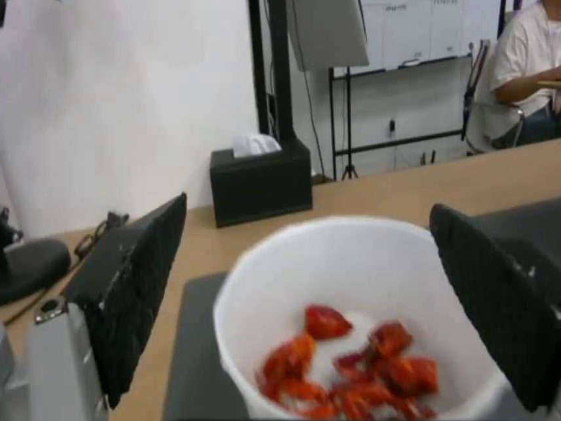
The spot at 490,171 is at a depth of 741 millimetres.
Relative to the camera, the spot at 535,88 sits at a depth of 1669 millimetres.
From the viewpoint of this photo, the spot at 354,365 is 286 millimetres away.
